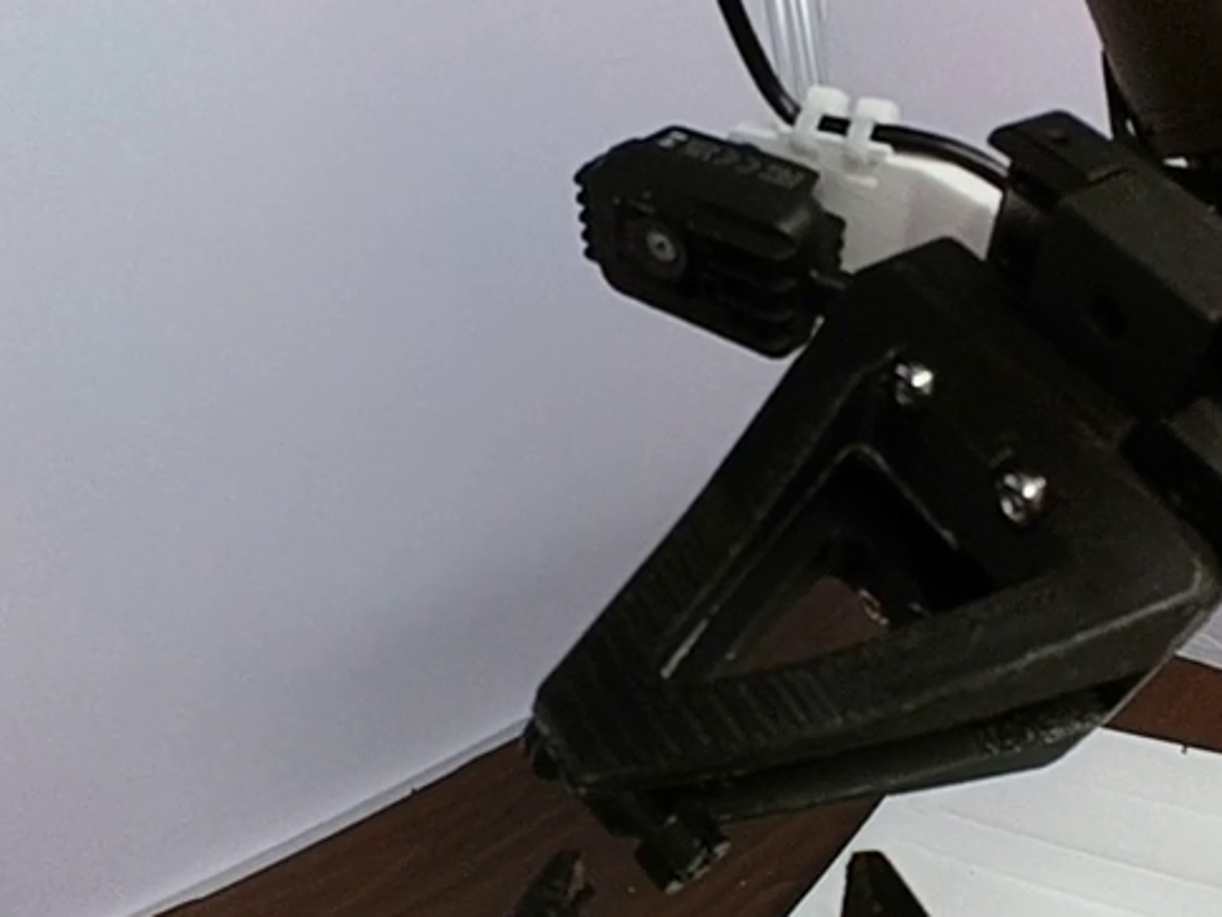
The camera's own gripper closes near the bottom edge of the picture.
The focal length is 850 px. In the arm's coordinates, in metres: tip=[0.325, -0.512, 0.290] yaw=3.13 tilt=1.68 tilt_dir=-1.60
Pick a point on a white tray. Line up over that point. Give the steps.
White tray: pixel (1144, 885)
Spot straight below the gripper: (718, 891)
Error right in the picture: about 0.166 m
Error up in the picture: about 0.184 m
Picture right, in the arm's axes = (cos(yaw), sin(yaw)) = (cos(3.13), sin(3.13)) = (-1.000, 0.012)
Picture up, in the arm's axes = (-sin(yaw), cos(yaw)) = (-0.012, -1.000)
Move = error right * picture right + error up * picture up = 0.166 * (-1.000, 0.012) + 0.184 * (-0.012, -1.000) = (-0.168, -0.182) m
Goal = tip + move = (0.325, -0.512) + (-0.168, -0.182) = (0.157, -0.694) m
Length of the move = sqrt((-0.168)^2 + (-0.182)^2) = 0.248 m
Lined up to begin with (within 0.02 m)? 0.248 >= 0.02, so no
